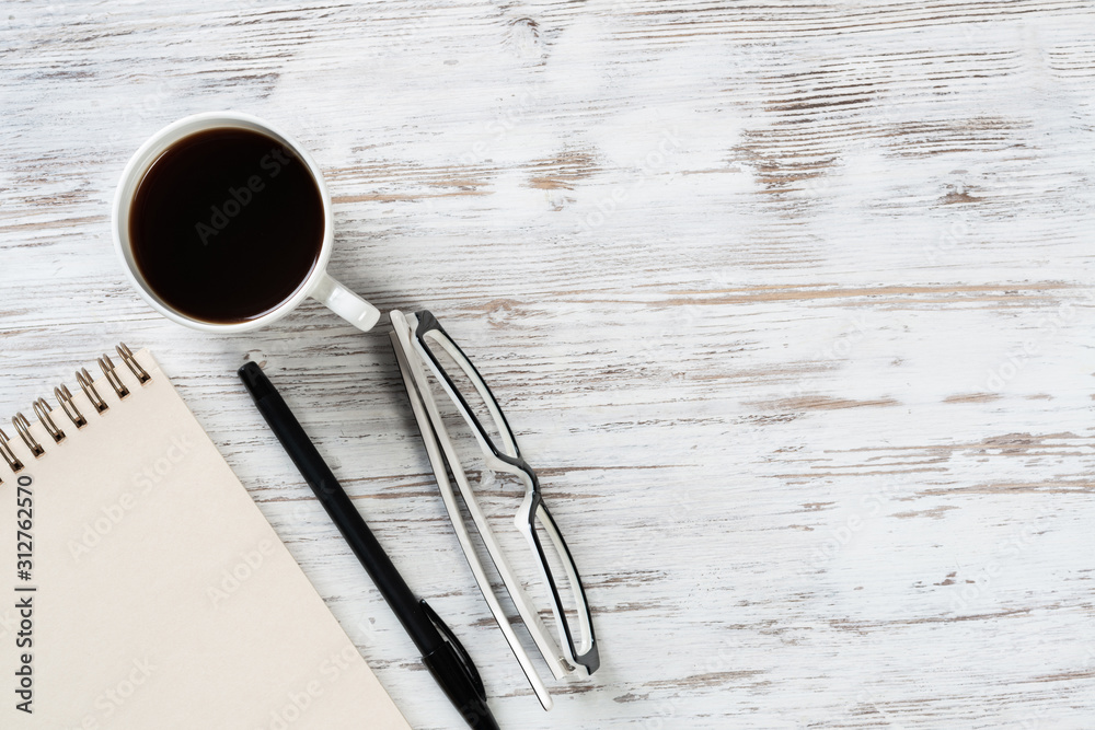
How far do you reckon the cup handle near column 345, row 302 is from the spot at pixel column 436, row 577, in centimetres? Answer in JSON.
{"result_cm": 12.3}
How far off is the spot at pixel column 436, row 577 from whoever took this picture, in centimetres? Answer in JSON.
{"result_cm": 34.1}
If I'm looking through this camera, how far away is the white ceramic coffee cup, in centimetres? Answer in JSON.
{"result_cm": 27.6}
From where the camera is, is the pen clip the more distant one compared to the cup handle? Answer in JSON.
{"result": true}
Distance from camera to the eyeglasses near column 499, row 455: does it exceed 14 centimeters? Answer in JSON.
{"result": true}
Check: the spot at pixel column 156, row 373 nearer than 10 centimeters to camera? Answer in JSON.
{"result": false}
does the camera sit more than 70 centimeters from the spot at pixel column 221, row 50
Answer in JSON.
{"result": false}
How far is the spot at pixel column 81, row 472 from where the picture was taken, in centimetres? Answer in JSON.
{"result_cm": 32.0}
